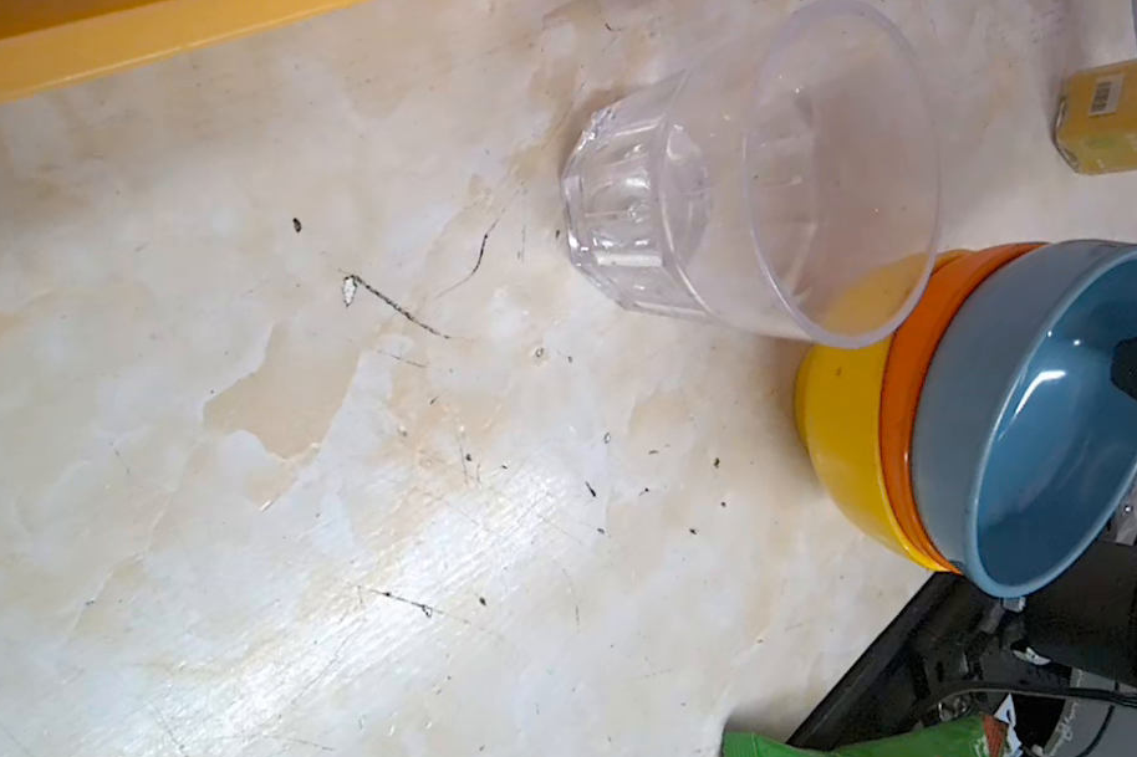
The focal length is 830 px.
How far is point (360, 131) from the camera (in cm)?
23.0
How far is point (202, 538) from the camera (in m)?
0.21
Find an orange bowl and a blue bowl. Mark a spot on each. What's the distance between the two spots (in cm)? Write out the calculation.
Orange bowl: at (907, 362), depth ≈ 27.2 cm
Blue bowl: at (1023, 492), depth ≈ 30.9 cm
Gap across the image ≈ 7.3 cm
Depth gap = 30.9 - 27.2 = 3.7 cm
Straight-line distance = sqrt(gap across the image^2 + depth gap^2) = sqrt(7.3^2 + 3.7^2) = 8.2 cm
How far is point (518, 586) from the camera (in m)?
0.27
